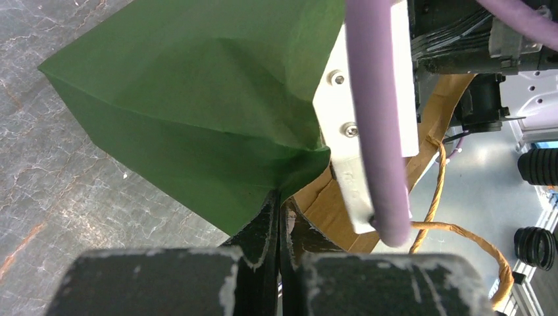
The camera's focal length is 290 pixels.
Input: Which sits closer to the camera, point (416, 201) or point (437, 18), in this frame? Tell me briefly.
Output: Point (437, 18) sits closer.
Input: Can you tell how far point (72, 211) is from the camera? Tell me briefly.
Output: Depth: 0.276m.
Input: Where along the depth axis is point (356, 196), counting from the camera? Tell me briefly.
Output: I'd estimate 0.102m.
